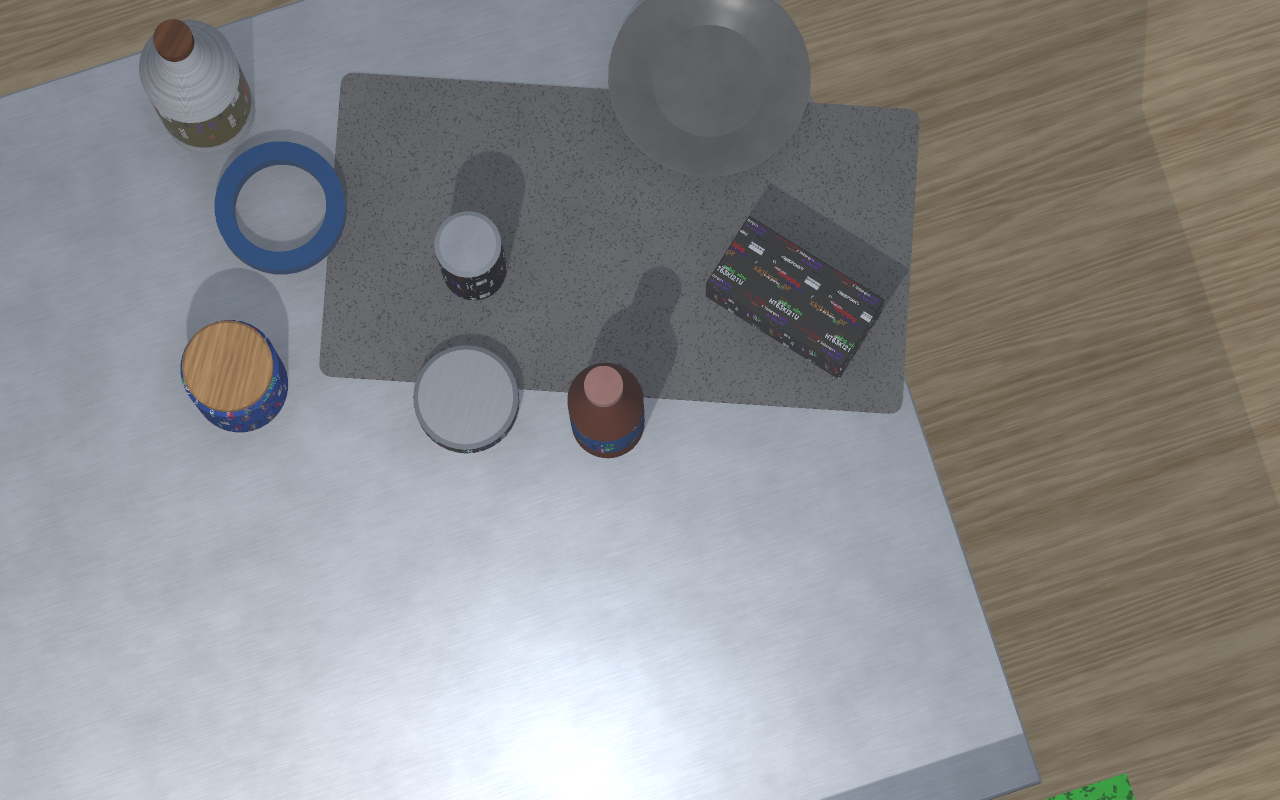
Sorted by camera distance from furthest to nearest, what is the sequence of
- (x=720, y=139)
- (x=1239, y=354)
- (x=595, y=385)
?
(x=1239, y=354)
(x=720, y=139)
(x=595, y=385)

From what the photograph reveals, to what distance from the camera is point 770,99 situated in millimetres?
4177

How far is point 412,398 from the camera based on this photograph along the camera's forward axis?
4158 millimetres

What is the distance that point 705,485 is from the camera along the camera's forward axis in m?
4.147

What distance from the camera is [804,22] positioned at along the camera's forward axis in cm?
511.0

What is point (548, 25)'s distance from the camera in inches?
165.19

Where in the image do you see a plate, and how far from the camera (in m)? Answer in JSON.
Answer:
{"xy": [709, 82], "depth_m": 4.182}

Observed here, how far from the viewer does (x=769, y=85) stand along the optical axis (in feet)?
13.715

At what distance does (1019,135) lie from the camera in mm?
5094

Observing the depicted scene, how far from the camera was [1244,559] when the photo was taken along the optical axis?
5039 mm

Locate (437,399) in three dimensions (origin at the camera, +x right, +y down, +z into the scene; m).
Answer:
(-0.163, 0.000, 4.120)

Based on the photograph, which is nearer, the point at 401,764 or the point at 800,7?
the point at 401,764

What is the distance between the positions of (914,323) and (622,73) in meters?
0.964

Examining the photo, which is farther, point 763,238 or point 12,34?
point 12,34

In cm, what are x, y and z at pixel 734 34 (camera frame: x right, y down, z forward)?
(7.8, -30.0, 418.7)

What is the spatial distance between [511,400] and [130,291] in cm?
32.9

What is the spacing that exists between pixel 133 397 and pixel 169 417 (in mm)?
34

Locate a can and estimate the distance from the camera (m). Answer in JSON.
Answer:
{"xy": [470, 255], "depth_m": 4.034}

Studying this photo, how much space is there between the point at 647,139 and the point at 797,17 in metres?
0.975
